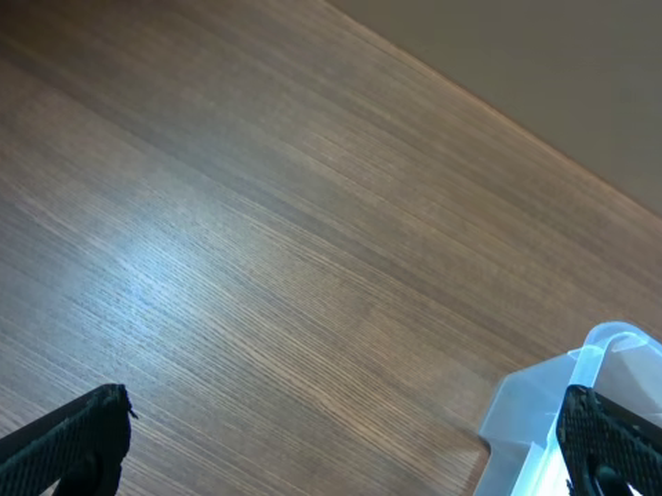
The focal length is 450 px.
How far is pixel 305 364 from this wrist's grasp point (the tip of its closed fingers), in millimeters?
282

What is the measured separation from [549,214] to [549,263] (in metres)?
0.057

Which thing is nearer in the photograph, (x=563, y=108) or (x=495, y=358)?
(x=495, y=358)

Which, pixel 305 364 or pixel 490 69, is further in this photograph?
pixel 490 69

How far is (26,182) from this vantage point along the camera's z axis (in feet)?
1.266

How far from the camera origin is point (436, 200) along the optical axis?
1.465 ft

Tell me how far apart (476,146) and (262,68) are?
24.2cm

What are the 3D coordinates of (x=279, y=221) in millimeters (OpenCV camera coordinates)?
(-47, -24, 411)

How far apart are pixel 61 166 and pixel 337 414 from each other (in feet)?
1.041

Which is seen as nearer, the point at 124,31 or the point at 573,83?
the point at 573,83

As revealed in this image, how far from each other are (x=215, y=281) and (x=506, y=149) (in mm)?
337

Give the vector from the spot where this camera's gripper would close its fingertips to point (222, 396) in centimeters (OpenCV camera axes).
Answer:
(-8.7, 8.2, 25.6)

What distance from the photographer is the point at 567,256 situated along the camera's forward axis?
1.471 feet

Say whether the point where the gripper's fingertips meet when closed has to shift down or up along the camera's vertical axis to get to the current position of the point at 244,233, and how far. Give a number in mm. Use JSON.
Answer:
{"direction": "up", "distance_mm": 47}

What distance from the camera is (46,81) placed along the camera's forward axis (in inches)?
16.62

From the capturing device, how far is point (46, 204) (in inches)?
15.04

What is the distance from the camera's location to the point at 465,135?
18.98 inches

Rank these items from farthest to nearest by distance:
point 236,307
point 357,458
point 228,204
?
1. point 228,204
2. point 236,307
3. point 357,458

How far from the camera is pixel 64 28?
1.465ft

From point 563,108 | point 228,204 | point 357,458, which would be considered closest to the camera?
point 357,458

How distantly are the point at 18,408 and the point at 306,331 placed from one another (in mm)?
215

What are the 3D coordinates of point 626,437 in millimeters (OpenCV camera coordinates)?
(48, 31, 71)

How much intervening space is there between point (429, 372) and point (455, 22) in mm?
344

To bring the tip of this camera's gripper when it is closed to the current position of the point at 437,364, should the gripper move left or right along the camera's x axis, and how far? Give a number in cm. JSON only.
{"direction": "right", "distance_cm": 9.1}

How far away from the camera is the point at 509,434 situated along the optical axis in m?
0.312

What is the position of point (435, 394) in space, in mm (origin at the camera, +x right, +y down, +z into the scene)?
(89, 125, 377)

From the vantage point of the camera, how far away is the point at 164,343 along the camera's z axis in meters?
0.358
